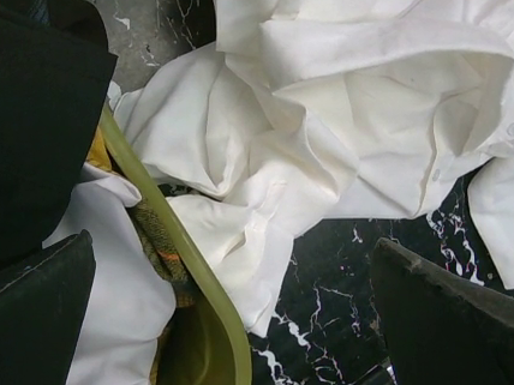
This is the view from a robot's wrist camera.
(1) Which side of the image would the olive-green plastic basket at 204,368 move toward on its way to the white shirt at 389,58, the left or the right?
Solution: Right.
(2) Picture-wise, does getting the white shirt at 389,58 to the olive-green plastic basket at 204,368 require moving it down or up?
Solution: Down.
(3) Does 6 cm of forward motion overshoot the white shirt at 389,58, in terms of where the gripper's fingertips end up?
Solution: No.
